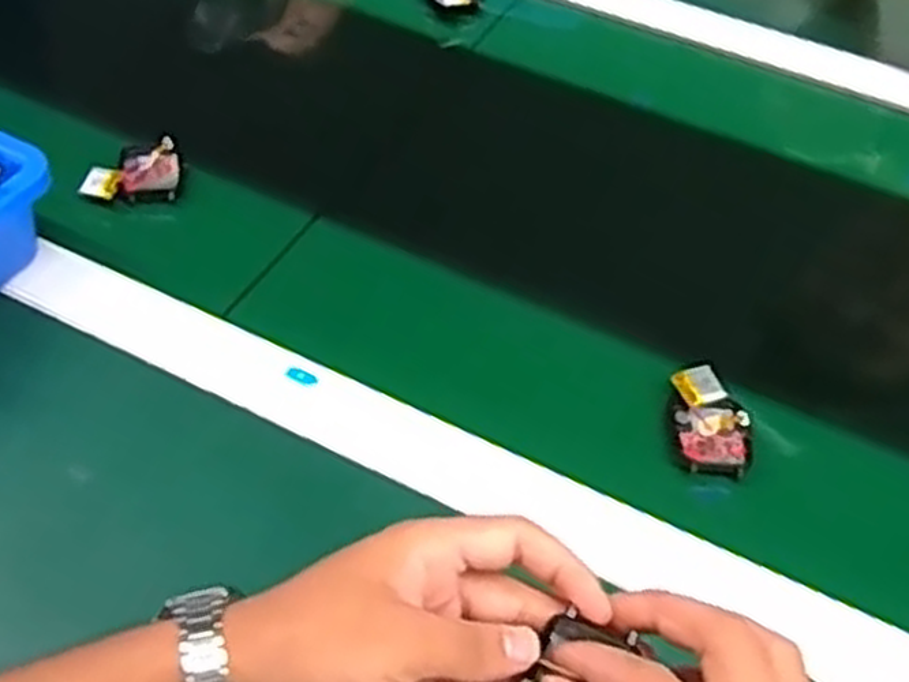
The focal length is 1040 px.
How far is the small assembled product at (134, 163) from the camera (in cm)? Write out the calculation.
Endpoints: (83, 179), (182, 179)
True size ~ 5.7 cm
Apparent size = 182 - 83 = 99 px
Depth = focal length * true size / apparent size = 1040 * 5.7 / 99 = 59.9 cm
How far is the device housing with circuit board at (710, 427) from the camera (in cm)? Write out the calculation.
Endpoints: (707, 362), (707, 473)
True size ~ 5.4 cm
Apparent size = 473 - 362 = 111 px
Depth = focal length * true size / apparent size = 1040 * 5.4 / 111 = 50.6 cm
